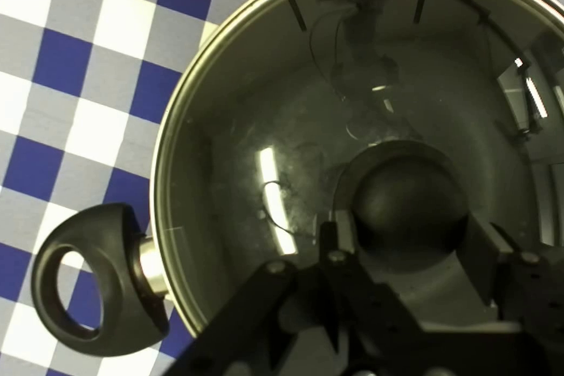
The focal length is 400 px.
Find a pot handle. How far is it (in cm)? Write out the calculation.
Position in the image: (101, 233)
Opposite edges: (74, 215), (112, 355)
Span in the image = √((112 - 74)² + (355 - 215)²) = 145 px
Real span ≈ 8.2 cm
Depth = focal length × real span / span in the image = 400 × 8.2 / 145 = 22.6 cm
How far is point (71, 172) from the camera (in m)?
0.324
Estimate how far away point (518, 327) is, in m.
0.100
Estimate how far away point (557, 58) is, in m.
0.195
